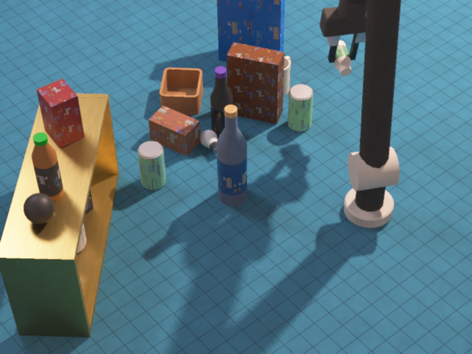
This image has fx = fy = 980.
I'm trying to figure out if the bulb at pixel 209,140 or the ball at pixel 38,208 is closer to the camera. Which? Reply in plain English. The ball, I think.
How far is the box at pixel 175,130 from me, looking through this camera? Reply in plain English. 2.6 metres from the camera.
What's the depth to the can at pixel 300,108? Reply in plain English. Estimated at 2.7 metres.
